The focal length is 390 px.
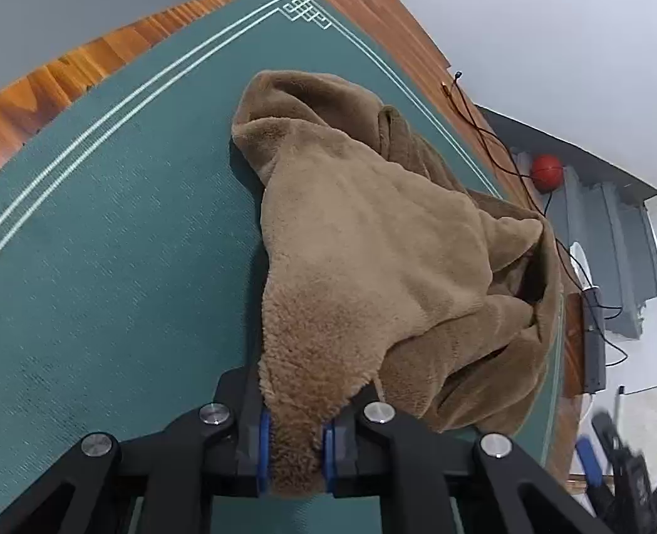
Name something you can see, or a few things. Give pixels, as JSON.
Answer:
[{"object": "brown fleece garment", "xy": [383, 264]}]

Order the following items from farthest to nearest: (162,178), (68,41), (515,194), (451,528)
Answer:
1. (68,41)
2. (515,194)
3. (162,178)
4. (451,528)

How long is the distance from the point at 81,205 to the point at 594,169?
7.838ft

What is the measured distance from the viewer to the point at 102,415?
0.189 meters

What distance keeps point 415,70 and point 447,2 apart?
1.410 metres

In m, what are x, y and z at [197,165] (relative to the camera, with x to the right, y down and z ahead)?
(-0.099, -0.077, 0.275)

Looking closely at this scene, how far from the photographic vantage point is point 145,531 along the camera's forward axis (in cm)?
4.5

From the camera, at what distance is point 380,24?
0.553 metres

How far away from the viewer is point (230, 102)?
311 millimetres

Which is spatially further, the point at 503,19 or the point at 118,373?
the point at 503,19

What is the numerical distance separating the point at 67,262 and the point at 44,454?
0.121m

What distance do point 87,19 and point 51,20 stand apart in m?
0.146

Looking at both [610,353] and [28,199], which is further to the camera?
[610,353]

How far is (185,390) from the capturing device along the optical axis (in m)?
0.225

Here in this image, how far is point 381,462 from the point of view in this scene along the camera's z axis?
0.071 meters

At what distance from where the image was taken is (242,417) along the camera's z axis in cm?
7.8

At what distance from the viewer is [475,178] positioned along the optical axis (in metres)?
0.560

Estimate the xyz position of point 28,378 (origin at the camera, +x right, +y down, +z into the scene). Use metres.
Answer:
(-0.170, 0.069, 0.166)
